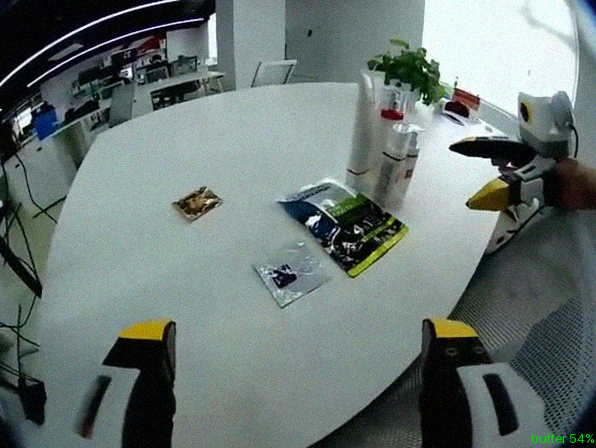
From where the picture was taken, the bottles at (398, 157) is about 27 cm away.
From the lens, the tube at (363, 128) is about 28 cm away.
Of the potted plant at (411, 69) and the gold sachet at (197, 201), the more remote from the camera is the potted plant.
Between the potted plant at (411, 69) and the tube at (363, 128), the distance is 82 cm.
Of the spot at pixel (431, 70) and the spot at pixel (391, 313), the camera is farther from the spot at pixel (431, 70).
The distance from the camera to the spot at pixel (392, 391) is 15 cm.
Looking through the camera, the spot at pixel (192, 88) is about 257 cm away.
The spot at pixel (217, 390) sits 15 cm from the camera.
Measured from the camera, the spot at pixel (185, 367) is 16 cm away.
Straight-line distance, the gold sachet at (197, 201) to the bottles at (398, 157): 30 cm.
